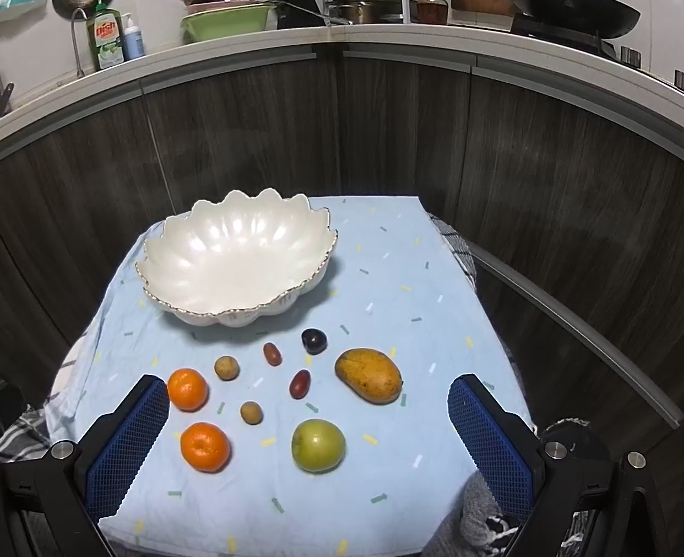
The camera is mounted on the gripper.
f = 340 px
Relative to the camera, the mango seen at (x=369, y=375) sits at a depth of 32.3cm.
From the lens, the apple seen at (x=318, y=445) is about 25.8cm away.
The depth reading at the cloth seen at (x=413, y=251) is 52.0cm.
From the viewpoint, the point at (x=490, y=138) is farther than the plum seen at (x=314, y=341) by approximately 10.5cm.
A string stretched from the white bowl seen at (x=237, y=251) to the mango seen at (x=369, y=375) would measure 31.3cm.
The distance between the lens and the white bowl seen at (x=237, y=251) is 52.5cm.
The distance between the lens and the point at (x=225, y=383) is 34.9cm.
